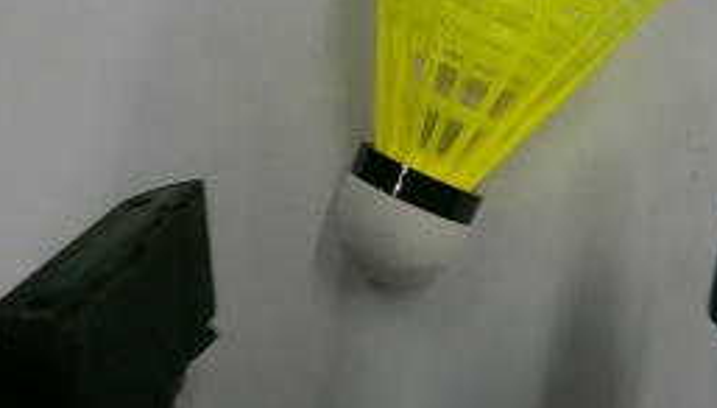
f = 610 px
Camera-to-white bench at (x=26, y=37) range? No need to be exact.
Approximately 153 millimetres

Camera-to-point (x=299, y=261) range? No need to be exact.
Approximately 128 millimetres

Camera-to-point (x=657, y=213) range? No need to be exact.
Approximately 117 millimetres

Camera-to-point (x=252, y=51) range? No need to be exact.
Approximately 141 millimetres

